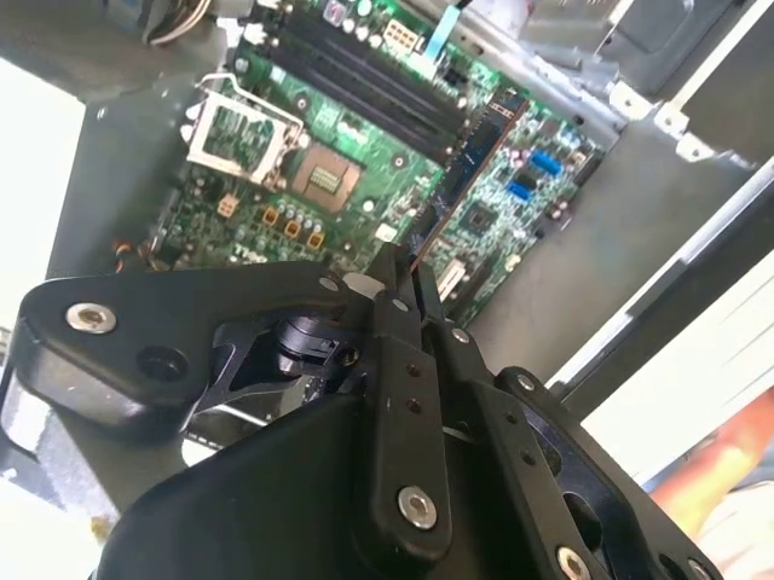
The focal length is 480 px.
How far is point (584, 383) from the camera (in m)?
0.23
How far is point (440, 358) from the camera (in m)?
0.11
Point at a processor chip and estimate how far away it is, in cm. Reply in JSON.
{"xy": [327, 178], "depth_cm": 34.1}
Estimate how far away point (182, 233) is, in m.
0.37
